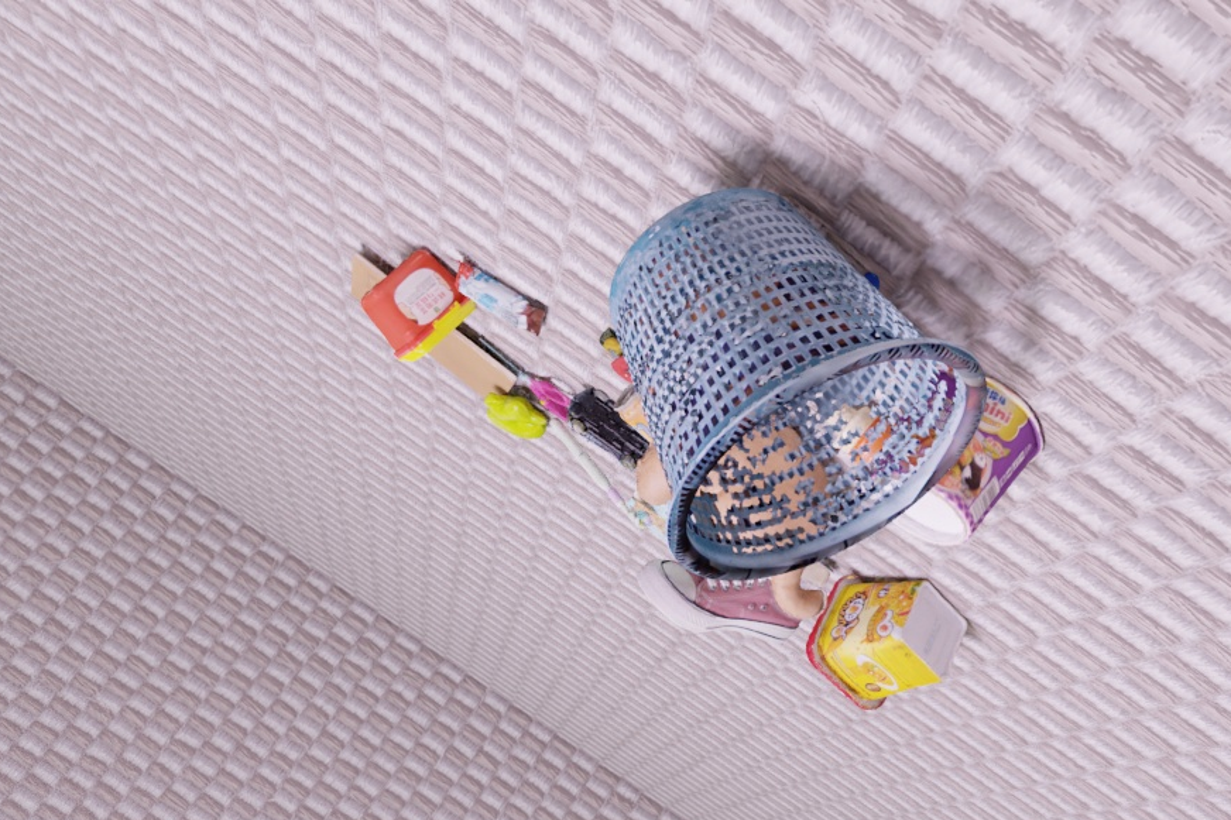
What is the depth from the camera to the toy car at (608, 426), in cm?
132.2
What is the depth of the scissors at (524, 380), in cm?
137.3
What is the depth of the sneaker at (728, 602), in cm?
140.5
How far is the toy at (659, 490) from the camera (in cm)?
115.5
